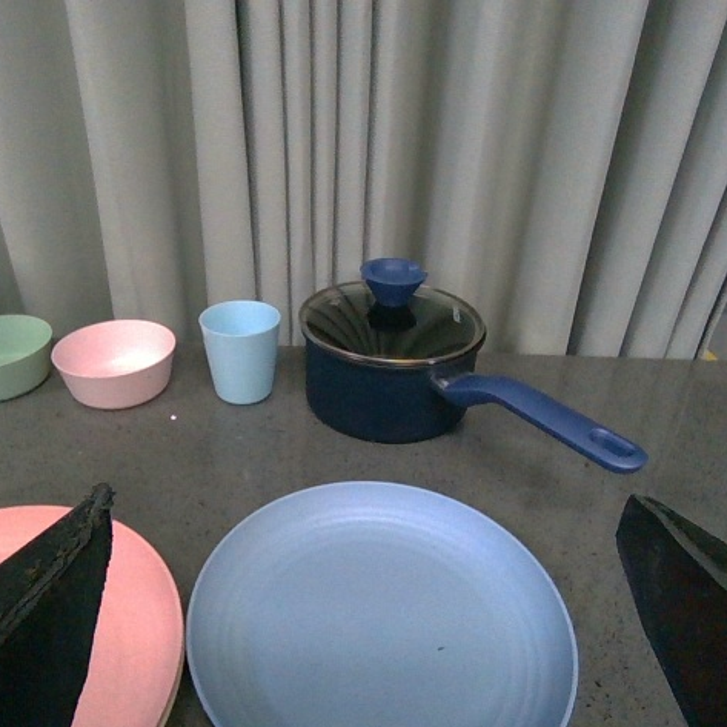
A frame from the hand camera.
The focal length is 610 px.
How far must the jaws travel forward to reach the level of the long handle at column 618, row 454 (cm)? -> 22.5 cm.
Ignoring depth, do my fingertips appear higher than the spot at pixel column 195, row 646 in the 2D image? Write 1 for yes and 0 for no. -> 1.
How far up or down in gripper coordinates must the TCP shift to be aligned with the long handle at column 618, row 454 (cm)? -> 15.9 cm down.
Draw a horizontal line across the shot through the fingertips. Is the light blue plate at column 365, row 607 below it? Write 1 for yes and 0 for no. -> 1.
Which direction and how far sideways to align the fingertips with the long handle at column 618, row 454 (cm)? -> 18.1 cm to the right.
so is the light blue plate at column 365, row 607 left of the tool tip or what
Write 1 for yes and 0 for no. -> 0
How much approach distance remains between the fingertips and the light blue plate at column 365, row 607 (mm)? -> 186 mm.
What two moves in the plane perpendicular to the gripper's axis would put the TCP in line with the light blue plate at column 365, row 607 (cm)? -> 2.7 cm to the right, then 25.1 cm down.
